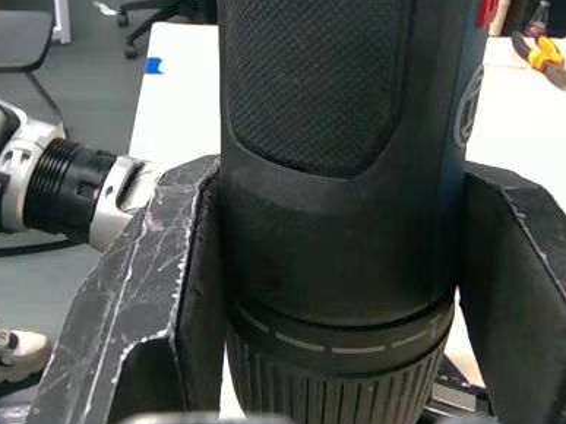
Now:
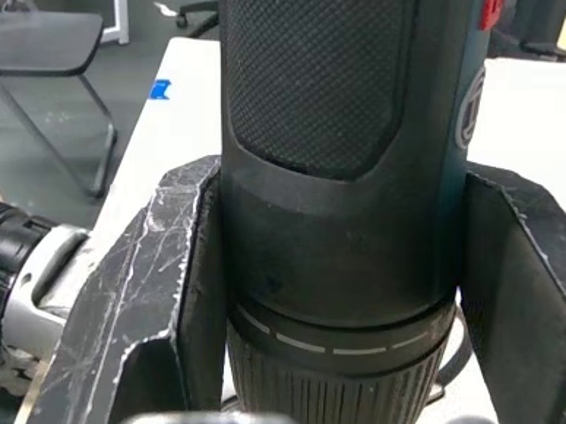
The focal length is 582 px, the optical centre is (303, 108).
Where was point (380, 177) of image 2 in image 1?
on the gripper
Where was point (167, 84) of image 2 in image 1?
[159, 61]
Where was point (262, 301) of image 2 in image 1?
on the gripper
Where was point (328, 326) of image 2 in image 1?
on the gripper
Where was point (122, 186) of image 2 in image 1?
[138, 143]
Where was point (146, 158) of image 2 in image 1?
[154, 121]
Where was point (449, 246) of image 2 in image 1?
on the gripper
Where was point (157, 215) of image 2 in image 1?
on the gripper
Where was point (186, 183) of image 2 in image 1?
on the gripper
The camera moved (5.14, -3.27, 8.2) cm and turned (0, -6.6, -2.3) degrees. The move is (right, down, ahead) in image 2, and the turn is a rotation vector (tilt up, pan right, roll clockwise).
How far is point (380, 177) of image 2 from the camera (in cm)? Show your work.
In image 1: it moves with the camera, so can't triangulate
Depth ≈ 7.0 cm
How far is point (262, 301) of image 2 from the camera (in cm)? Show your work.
In image 1: it moves with the camera, so can't triangulate
Depth ≈ 8.2 cm
